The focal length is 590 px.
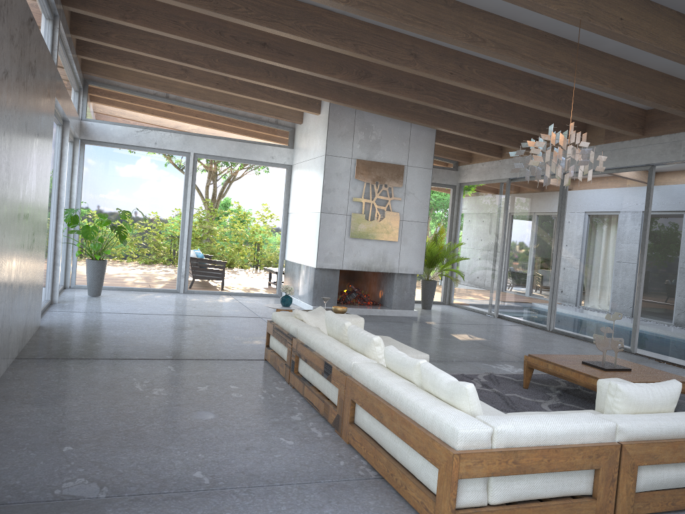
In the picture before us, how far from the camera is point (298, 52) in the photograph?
25.9ft

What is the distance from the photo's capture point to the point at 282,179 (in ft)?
39.2

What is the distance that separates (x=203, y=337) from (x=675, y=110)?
20.7 feet

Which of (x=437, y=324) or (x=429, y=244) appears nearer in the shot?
(x=437, y=324)

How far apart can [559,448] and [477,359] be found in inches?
170

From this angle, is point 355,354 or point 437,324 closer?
point 355,354

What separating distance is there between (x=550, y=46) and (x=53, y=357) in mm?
5988

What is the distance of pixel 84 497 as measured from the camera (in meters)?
2.85

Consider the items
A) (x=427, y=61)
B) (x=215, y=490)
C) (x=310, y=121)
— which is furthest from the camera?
(x=310, y=121)

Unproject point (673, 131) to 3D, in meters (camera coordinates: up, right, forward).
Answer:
(1.70, 4.49, 8.06)

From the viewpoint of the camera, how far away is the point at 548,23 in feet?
20.4

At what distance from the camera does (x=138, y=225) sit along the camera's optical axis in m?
11.1

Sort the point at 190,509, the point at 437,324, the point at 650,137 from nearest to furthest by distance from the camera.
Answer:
the point at 190,509, the point at 650,137, the point at 437,324

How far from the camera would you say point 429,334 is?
29.0ft

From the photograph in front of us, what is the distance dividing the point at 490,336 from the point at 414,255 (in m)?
2.21

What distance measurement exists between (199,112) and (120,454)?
8925mm

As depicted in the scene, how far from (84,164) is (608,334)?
9.31 meters

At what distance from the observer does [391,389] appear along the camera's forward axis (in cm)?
341

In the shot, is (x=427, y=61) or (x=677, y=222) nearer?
(x=427, y=61)

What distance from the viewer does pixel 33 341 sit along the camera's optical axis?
20.1 feet

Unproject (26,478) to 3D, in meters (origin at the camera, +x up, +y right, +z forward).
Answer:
(-1.12, -1.59, 2.99)

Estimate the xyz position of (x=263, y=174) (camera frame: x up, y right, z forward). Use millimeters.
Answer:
(1644, -1564, 11807)

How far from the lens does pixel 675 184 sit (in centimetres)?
1304
